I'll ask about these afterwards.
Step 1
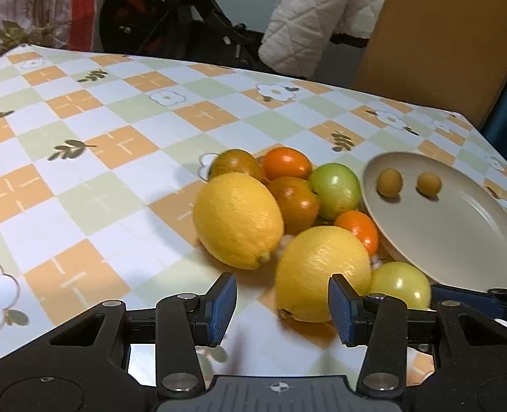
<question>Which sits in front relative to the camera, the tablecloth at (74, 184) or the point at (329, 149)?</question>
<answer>the tablecloth at (74, 184)</answer>
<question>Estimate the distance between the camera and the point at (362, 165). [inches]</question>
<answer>approximately 14.3 inches</answer>
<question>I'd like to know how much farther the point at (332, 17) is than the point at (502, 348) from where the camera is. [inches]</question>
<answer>approximately 27.2 inches</answer>
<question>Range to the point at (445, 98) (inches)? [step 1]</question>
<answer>approximately 24.9 inches</answer>
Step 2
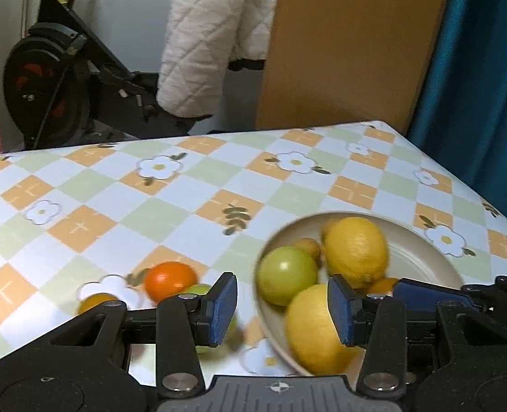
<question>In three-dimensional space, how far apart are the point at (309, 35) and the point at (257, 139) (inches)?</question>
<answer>approximately 9.6 inches</answer>
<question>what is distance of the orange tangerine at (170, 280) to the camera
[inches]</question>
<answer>approximately 9.5 inches</answer>
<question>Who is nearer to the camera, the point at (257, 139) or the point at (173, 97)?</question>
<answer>the point at (257, 139)</answer>
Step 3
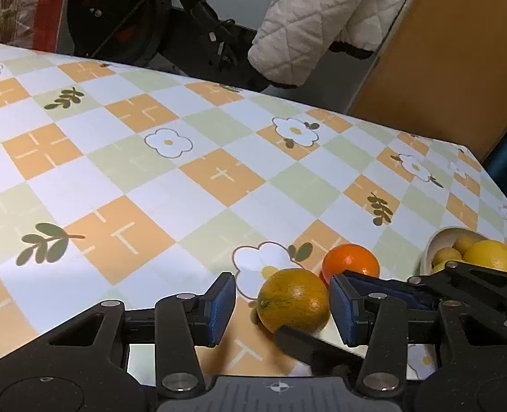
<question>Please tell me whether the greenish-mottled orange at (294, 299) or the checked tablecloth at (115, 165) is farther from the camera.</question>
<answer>the checked tablecloth</answer>
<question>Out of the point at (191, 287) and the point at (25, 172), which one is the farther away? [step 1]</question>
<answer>the point at (25, 172)</answer>
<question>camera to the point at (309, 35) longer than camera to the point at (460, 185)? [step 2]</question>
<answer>yes</answer>
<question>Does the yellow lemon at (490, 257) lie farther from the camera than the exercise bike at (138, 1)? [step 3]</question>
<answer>no</answer>
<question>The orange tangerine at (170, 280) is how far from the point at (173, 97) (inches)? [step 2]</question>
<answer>approximately 25.3 inches</answer>
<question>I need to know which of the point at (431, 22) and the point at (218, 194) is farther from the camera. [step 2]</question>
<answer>the point at (431, 22)</answer>
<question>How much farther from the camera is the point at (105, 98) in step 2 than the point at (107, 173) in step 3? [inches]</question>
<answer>32.4 inches</answer>
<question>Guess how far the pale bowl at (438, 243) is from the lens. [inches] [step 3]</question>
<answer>approximately 11.2 inches</answer>
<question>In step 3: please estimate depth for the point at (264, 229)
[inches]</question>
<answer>approximately 10.2 inches</answer>
